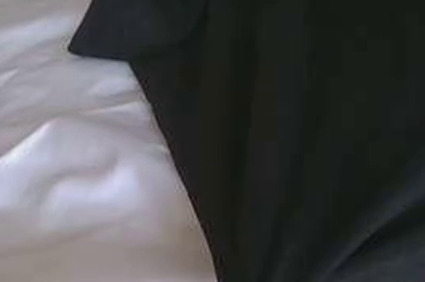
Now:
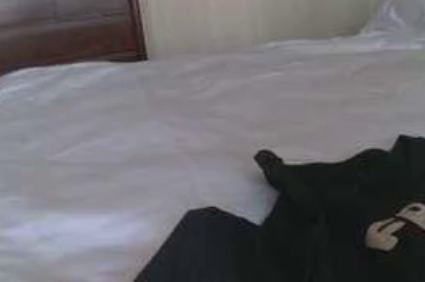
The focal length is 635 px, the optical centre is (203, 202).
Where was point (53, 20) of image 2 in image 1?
out of view
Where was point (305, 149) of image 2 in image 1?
out of view
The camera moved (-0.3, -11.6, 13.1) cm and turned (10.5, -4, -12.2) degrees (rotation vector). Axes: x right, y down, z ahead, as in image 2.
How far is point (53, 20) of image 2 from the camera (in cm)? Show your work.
Match in image 1: out of view, so can't triangulate
Depth ~ 300.6 cm
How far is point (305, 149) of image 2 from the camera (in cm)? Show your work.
Match in image 1: out of view, so can't triangulate
Depth ~ 77.0 cm
